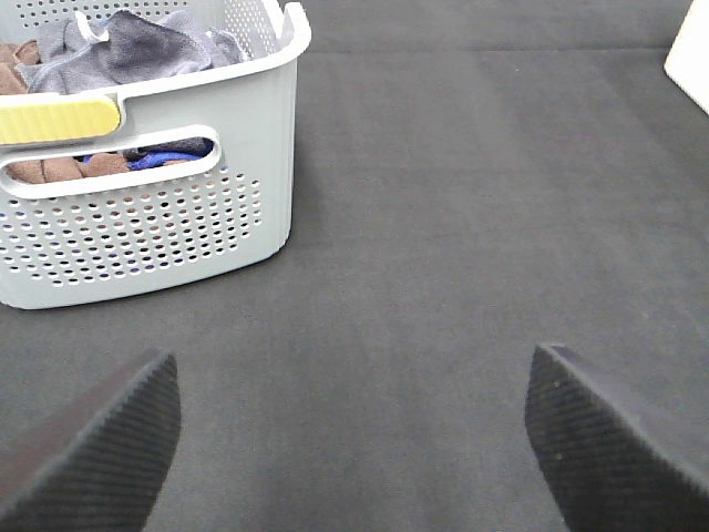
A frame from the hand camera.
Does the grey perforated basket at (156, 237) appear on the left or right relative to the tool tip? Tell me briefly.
Left, as far as I can tell.

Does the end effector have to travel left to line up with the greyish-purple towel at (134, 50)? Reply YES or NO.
YES

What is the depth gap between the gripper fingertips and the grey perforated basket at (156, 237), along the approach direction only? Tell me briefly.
Looks like 25.9 cm.

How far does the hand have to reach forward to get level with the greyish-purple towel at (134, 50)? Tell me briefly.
39.6 cm forward.

